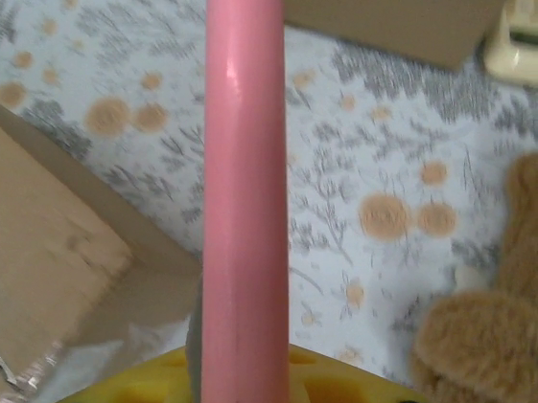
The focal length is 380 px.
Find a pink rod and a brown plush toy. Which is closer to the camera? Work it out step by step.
Pink rod: pixel (245, 211), depth ~ 5.4 cm
Brown plush toy: pixel (480, 346), depth ~ 18.7 cm
Comparison: 5.4 < 18.7
Closer to the camera: pink rod
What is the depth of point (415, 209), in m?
0.30
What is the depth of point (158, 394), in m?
0.07
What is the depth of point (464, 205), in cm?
29.7
